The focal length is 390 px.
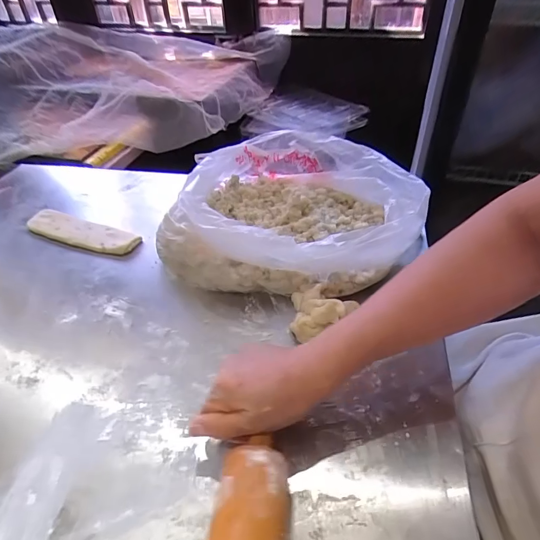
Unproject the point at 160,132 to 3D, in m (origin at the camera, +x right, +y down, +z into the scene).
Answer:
(-0.283, -0.357, 1.005)

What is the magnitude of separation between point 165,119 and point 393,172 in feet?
2.311

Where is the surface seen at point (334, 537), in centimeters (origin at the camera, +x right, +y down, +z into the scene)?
(5.1, 21.1, 30.5)

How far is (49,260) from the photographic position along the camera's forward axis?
58.1cm

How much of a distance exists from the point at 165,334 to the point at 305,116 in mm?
867

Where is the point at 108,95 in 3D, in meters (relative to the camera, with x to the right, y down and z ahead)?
(-0.444, -0.479, 1.061)

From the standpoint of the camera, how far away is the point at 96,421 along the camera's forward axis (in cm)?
38.3

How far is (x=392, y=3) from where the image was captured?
108.1 centimetres

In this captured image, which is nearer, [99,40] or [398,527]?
[398,527]

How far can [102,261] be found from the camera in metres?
0.568

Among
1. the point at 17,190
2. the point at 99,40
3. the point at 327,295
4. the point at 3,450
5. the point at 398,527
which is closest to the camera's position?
the point at 398,527

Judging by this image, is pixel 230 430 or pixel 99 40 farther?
pixel 99 40

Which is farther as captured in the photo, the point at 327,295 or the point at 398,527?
the point at 327,295

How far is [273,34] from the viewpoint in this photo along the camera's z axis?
120.1cm

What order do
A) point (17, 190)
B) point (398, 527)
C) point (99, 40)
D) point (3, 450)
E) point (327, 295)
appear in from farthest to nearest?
1. point (99, 40)
2. point (17, 190)
3. point (327, 295)
4. point (3, 450)
5. point (398, 527)

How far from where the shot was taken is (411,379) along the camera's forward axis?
0.405m

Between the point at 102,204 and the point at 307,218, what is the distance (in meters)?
0.403

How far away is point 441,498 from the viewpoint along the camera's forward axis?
12.65 inches

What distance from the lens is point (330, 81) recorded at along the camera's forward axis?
1176 mm

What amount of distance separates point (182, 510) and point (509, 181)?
2.784 feet

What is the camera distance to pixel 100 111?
3.233 ft

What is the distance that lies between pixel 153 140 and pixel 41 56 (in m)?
0.621

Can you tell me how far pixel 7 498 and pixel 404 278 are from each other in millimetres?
400
